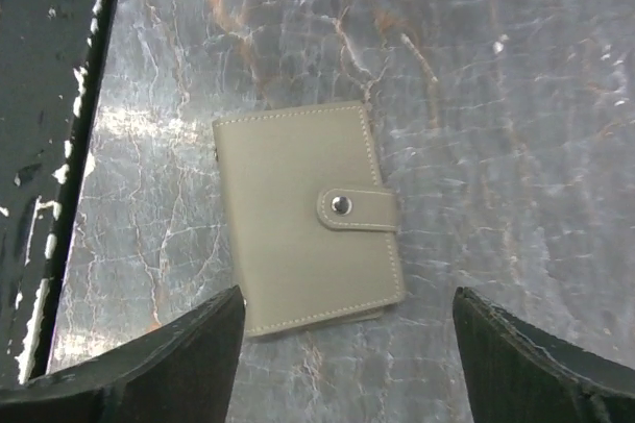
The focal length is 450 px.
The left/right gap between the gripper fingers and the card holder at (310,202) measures 1.9 cm left.
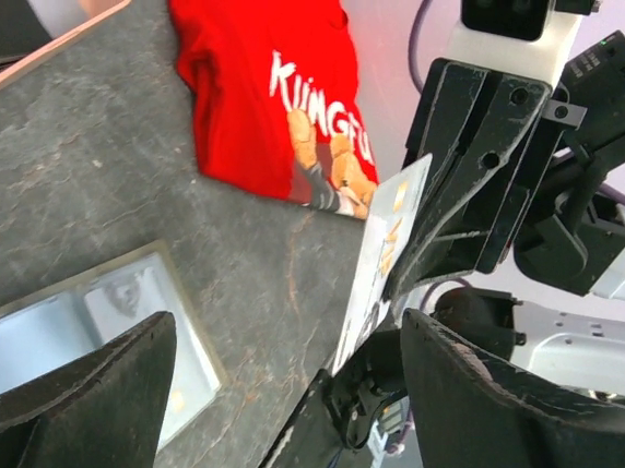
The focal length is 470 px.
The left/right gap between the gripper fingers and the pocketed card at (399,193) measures 4.1 cm right.
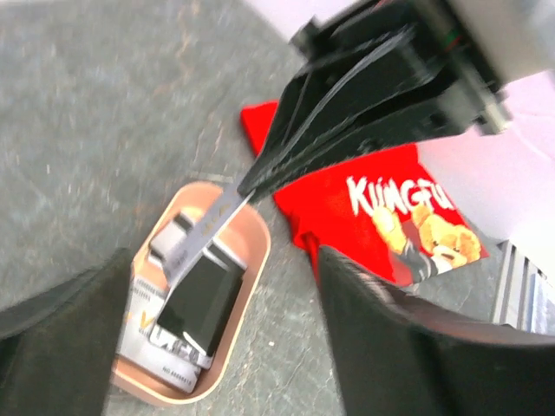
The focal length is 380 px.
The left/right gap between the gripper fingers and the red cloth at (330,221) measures 12.6 cm right.
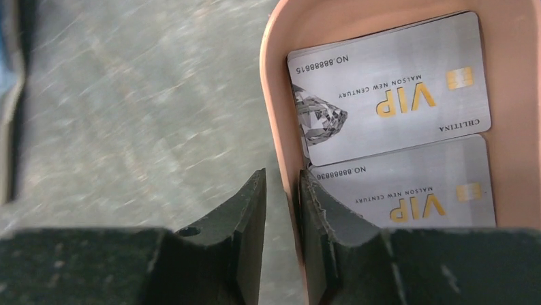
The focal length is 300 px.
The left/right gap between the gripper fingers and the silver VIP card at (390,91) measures 5.1 cm right.
